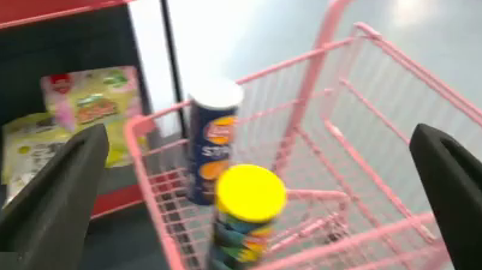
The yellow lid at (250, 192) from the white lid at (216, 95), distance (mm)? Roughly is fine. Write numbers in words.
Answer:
One hundred seventy millimetres
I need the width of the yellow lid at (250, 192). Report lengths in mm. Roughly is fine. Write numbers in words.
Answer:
Sixty-seven millimetres
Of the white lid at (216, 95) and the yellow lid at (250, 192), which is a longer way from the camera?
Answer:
The white lid
